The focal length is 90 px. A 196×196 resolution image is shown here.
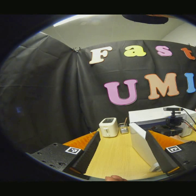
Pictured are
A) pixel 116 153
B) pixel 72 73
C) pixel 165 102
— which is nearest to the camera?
pixel 116 153

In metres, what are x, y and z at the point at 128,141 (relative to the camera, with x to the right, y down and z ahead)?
(0.204, 0.374, 0.544)

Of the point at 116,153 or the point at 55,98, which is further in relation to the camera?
the point at 55,98

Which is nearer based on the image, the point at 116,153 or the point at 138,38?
the point at 116,153

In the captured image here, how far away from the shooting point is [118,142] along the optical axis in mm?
561

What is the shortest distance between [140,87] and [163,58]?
44.3cm

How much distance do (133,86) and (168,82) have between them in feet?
1.181

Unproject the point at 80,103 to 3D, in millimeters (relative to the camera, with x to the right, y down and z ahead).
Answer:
(-189, 62, 910)

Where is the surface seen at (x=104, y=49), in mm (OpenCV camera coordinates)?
(28, -602, 817)

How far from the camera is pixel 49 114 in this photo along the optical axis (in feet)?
1.983

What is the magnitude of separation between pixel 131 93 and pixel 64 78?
66.1 cm

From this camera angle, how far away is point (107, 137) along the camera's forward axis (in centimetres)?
68.2

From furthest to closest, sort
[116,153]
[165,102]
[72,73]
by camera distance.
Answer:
[72,73] → [165,102] → [116,153]

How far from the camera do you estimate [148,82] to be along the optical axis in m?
0.693

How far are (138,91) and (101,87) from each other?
354 mm

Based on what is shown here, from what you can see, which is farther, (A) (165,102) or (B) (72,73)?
(B) (72,73)

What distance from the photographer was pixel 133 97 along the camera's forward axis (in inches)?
29.20

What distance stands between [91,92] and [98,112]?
9.33 inches

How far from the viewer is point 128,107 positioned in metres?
0.767

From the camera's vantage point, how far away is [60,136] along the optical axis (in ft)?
2.049

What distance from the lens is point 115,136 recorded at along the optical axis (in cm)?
67.9

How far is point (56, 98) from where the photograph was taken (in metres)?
0.685

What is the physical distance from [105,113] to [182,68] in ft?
3.269
